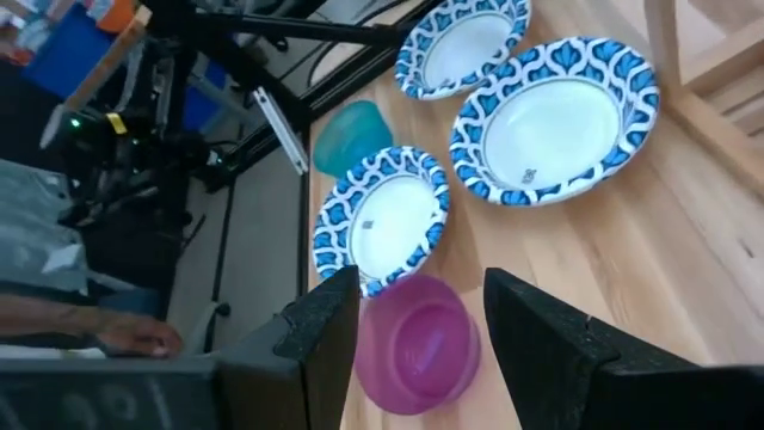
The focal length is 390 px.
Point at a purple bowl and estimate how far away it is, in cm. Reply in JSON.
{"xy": [418, 351], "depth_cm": 36.6}
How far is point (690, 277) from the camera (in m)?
0.274
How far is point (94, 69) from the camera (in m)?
2.077
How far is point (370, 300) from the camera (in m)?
0.385
